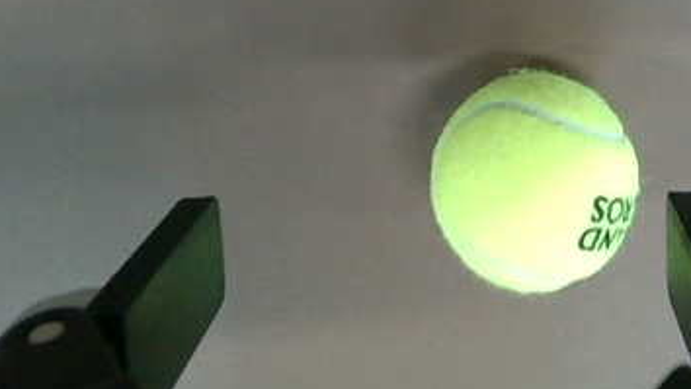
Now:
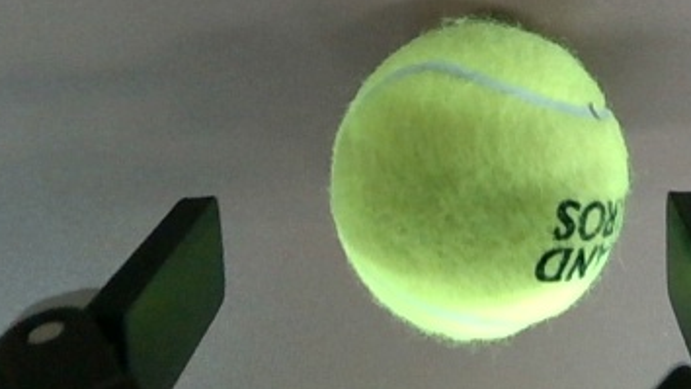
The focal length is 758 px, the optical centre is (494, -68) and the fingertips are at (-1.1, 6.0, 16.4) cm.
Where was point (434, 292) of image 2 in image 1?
[505, 258]
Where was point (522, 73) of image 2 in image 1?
[569, 109]
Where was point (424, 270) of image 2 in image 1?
[501, 243]
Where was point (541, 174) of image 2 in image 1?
[582, 179]
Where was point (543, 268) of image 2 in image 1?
[582, 241]
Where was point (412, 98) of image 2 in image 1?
[496, 127]
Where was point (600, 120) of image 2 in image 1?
[621, 142]
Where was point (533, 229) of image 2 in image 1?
[576, 215]
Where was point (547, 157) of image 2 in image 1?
[586, 168]
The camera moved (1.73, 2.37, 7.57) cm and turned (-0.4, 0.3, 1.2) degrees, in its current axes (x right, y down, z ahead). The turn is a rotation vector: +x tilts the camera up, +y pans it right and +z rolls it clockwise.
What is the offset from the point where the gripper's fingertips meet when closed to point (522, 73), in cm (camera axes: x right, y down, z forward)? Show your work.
In image 1: (569, 109)
Lens distortion: small
Without the rotation = (569, 109) rotated by (0.4, -0.3, -1.2) degrees = (569, 102)
Shift in x = 569 - 522 = 47 px
Pixels from centre = 569 - 494 = 75 px
Depth = (focal length · move right - pixels from centre · move ahead) / shift = (758 · 1.73 - 75 · 7.57) / 47 = (1311.34 - 567.75) / 47 = 743.59 / 47 = 15.8 cm
Right of the camera = (x - centre x) · depth / focal length = (522 - 494) · 15.8 / 758 = 0.6 cm
Down from the camera = (y - centre y) · depth / focal length = (73 - (-68)) · 15.8 / 758 = 2.9 cm
Offset = (right, down, depth) - fingertips = (0.6, 2.9, 15.8) - (-1.1, 6.0, 16.4) = (1.7, -3.1, -0.6) cm
Is that point where the fingertips would close? no
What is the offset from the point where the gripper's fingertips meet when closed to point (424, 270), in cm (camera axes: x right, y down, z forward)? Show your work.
In image 1: (501, 243)
Lens distortion: small
Without the rotation = (501, 243) rotated by (0.4, -0.3, -1.2) degrees = (503, 237)
Shift in x = 503 - 424 = 79 px
Pixels from centre = 503 - 494 = 9 px
Depth = (focal length · move right - pixels from centre · move ahead) / shift = (758 · 1.73 - 9 · 7.57) / 79 = (1311.34 - 68.13) / 79 = 1243.21 / 79 = 15.7 cm
Right of the camera = (x - centre x) · depth / focal length = (424 - 494) · 15.7 / 758 = -1.4 cm
Down from the camera = (y - centre y) · depth / focal length = (270 - (-68)) · 15.7 / 758 = 7.0 cm
Offset = (right, down, depth) - fingertips = (-1.4, 7.0, 15.7) - (-1.1, 6.0, 16.4) = (-0.3, 1.0, -0.7) cm
Is that point where the fingertips would close? yes
